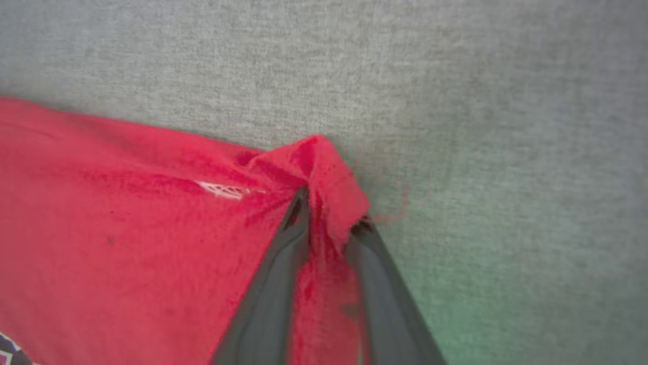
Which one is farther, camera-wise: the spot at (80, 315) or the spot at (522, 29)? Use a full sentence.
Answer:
Comparing how far the spot at (80, 315) and the spot at (522, 29) are from the camera, the farther is the spot at (80, 315).
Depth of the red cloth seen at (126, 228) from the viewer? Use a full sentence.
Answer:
The red cloth seen at (126, 228) has a depth from the camera of 10.6cm.
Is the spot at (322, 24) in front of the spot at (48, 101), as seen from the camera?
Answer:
yes
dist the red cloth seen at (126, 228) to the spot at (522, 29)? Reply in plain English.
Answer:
Straight-line distance, the red cloth seen at (126, 228) to the spot at (522, 29): 16.9cm.
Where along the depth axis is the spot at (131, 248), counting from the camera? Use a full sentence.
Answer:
Seen from the camera, the spot at (131, 248) lies at a depth of 10.6cm.
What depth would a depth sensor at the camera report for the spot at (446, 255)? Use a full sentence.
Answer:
Measured from the camera, the spot at (446, 255) is 8.6cm away.
